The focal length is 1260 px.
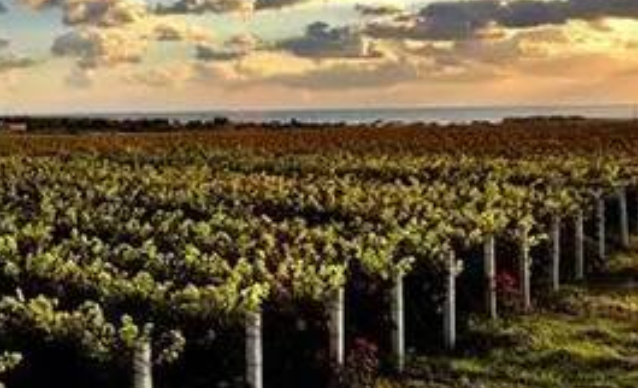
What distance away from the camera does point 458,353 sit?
16280 mm

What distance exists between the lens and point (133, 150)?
6679cm

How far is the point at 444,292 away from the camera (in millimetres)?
17261

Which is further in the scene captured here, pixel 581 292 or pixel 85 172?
pixel 85 172

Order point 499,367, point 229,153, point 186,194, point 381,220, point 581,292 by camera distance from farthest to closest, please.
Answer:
point 229,153 → point 186,194 → point 381,220 → point 581,292 → point 499,367

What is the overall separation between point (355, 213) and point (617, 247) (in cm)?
570

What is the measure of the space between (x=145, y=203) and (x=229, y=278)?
16.3 m

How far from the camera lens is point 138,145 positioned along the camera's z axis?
75914 millimetres

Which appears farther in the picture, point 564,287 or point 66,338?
point 564,287

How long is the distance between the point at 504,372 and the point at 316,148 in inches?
2130

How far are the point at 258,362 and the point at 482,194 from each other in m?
19.5

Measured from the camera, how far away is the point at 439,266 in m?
17.4

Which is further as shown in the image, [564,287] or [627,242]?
[627,242]

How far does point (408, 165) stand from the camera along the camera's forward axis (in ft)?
161

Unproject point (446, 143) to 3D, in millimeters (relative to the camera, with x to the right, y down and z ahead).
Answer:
(7585, -3028, 75509)

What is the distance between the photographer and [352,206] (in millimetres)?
28423

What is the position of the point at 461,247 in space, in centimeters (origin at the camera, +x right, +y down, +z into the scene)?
(223, 83, 2001)

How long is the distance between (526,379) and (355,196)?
16391mm

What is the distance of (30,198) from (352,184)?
1018 centimetres

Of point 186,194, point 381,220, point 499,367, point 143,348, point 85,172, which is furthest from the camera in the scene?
point 85,172

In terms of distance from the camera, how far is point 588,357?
1586 centimetres

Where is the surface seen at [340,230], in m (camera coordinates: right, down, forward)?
(0.41, 0.69, 24.48)

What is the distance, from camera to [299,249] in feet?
64.0
